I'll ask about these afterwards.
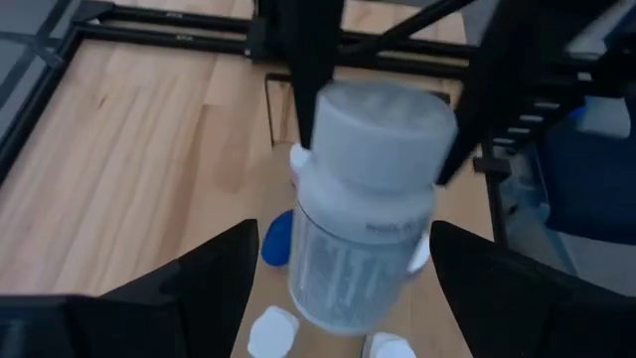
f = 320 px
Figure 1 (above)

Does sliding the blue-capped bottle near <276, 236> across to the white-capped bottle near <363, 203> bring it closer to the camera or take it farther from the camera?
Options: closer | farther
closer
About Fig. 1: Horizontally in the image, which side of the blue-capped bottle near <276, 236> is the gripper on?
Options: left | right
right
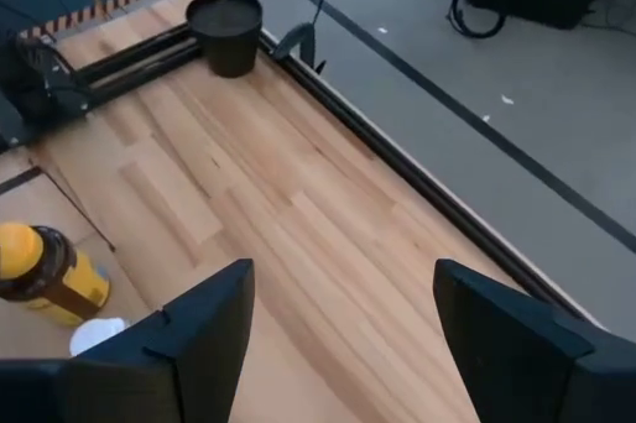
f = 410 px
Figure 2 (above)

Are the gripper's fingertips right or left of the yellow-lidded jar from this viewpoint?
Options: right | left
right
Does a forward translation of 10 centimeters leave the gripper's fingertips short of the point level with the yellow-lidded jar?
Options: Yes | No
Yes
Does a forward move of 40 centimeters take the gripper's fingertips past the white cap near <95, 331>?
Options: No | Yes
Yes
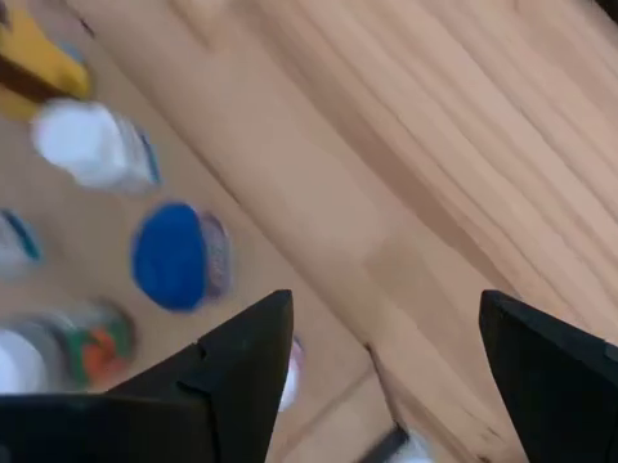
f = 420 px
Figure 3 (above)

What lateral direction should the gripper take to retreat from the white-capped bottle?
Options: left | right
right
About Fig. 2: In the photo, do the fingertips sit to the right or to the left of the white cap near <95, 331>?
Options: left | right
right
